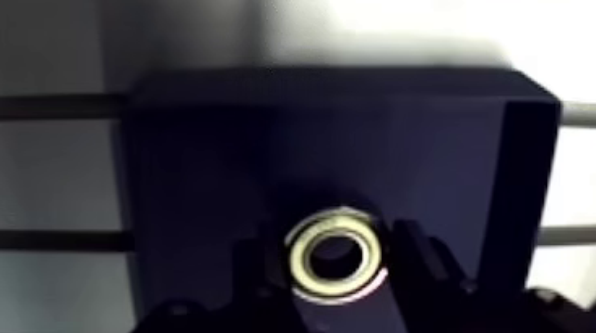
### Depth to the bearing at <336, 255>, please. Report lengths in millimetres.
Estimated at 186 mm.

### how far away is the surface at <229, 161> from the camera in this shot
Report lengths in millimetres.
Somewhere near 195 mm.

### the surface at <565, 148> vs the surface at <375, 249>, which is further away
The surface at <565, 148>.

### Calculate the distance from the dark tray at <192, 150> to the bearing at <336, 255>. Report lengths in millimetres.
Just about 55 mm.

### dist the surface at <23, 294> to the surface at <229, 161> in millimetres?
Looks like 97 mm.

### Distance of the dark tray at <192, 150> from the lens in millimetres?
I'd say 192 mm.

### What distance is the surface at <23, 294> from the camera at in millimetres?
It's about 214 mm away.

